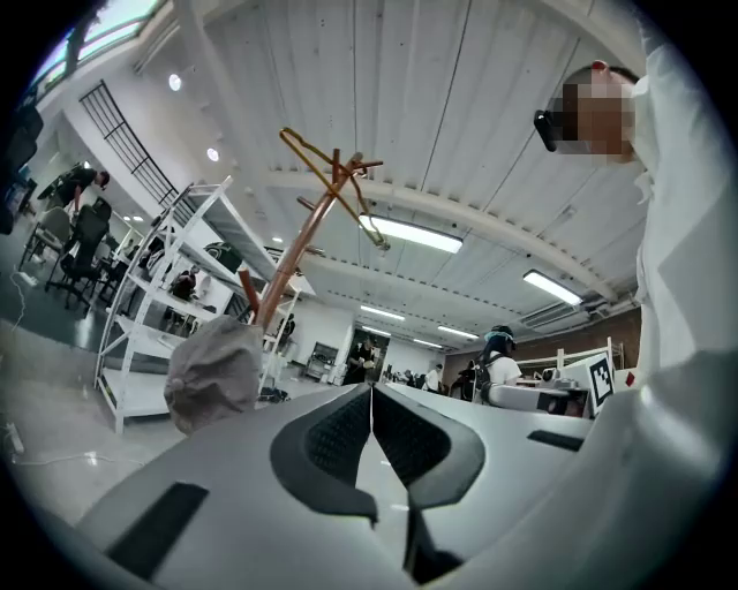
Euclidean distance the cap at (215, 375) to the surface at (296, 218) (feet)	9.9
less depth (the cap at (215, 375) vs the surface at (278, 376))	cap at (215, 375)
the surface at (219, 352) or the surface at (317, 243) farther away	surface at (317, 243)
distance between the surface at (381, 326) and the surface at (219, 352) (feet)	18.8
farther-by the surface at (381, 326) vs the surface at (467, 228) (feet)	12.8
